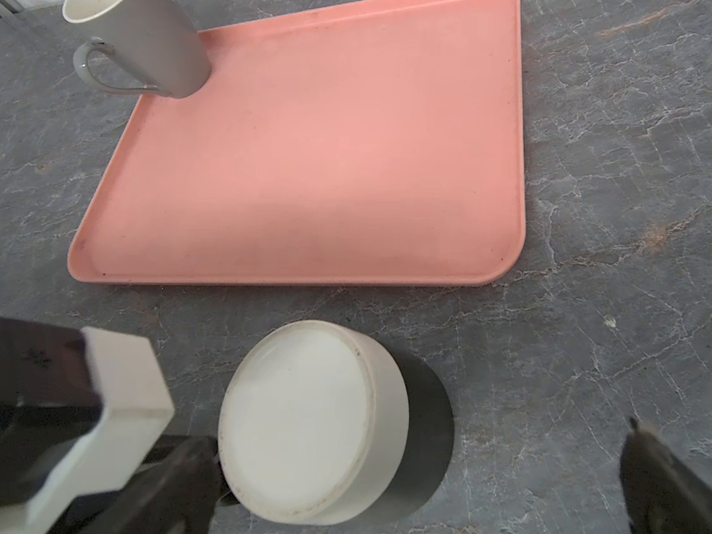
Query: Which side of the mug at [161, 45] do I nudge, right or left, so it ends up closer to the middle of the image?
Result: Left
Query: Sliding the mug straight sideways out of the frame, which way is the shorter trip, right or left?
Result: Left
